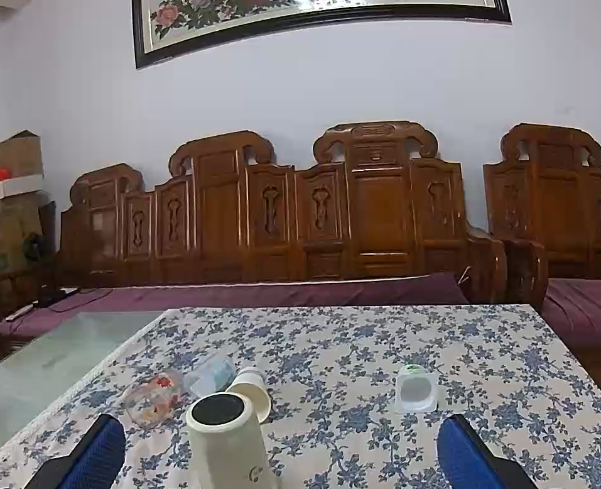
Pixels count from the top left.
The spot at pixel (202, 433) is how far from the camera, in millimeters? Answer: 317 mm.
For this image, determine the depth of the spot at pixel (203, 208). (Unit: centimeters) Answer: 178 cm.
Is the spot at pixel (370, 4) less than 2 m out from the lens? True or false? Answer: True.
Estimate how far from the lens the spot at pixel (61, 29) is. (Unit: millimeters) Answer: 1841 mm.
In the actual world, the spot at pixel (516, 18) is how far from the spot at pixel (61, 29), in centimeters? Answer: 251 cm.
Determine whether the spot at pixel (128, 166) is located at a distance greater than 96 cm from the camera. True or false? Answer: True.
